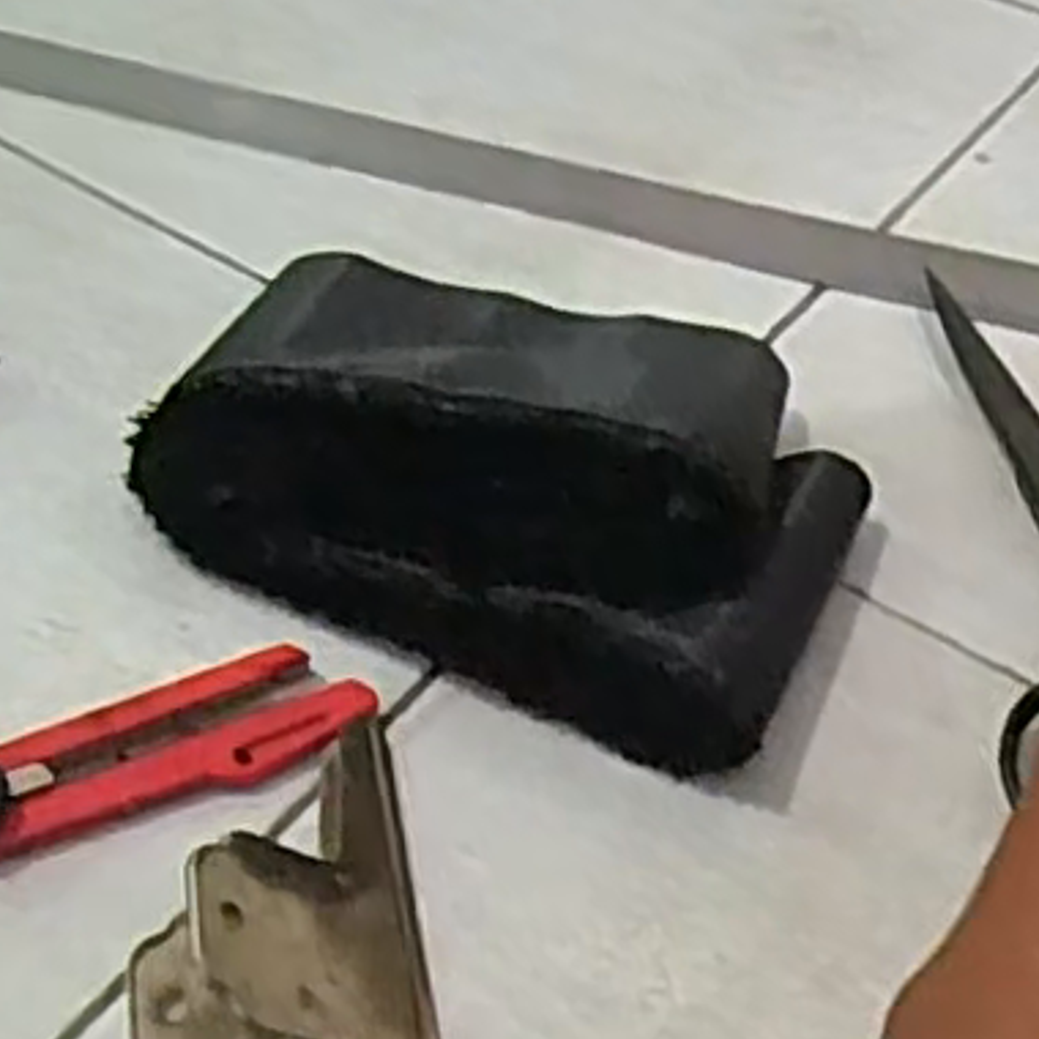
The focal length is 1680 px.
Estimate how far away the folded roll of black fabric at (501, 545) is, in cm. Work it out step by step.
Edge pixels: (211, 340), (824, 611)
True size ≈ 20.0 cm
Size in the image = sqrt((824 - 211)^2 + (611 - 340)^2) = 670 px
Distance from the camera = focal length * true size / size in the image = 1680 * 20.0 / 670 = 50.1 cm
